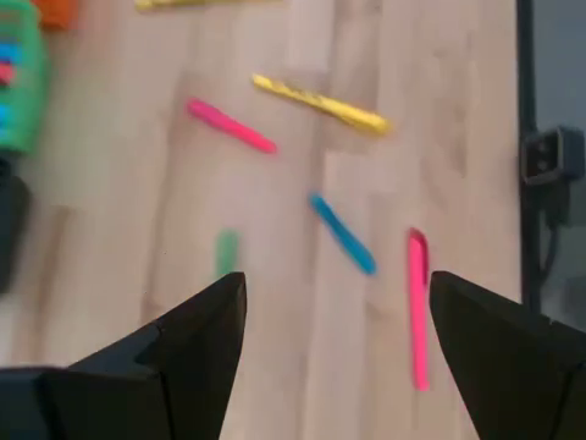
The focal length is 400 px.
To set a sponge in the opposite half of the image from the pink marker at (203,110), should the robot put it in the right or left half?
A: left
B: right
B
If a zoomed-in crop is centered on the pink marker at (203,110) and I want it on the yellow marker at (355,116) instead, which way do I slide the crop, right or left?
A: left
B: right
B
